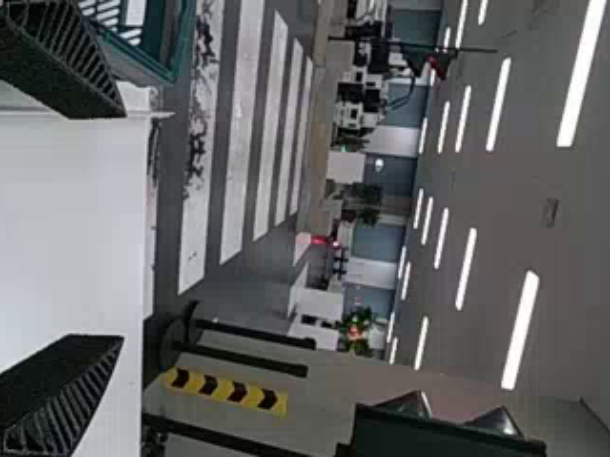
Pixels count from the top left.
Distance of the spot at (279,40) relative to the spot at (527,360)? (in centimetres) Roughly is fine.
About 382 centimetres.
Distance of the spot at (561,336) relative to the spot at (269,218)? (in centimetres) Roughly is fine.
About 296 centimetres.
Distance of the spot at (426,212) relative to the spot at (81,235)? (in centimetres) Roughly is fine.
About 1135 centimetres.
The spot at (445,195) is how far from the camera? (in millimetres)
About 9100 millimetres.
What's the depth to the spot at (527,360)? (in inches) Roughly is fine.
About 153 inches.
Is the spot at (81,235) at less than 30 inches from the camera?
Yes.
